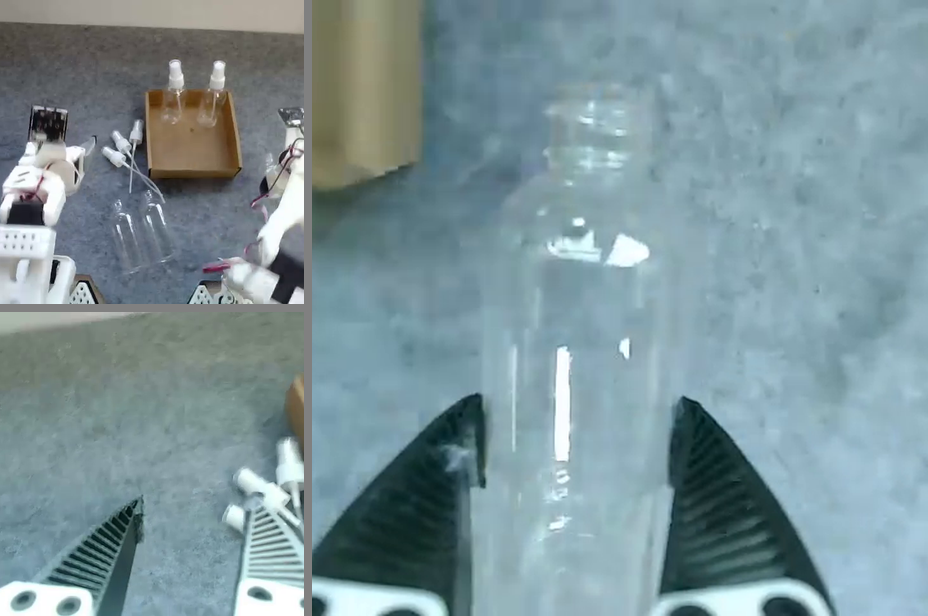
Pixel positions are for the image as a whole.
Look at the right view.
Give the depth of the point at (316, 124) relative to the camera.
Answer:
Roughly 149mm.
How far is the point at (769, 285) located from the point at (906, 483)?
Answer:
Best guess: 83mm.
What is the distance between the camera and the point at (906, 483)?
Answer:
Depth: 191mm.
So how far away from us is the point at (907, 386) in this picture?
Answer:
About 181mm.
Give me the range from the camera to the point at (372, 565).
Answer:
78mm.
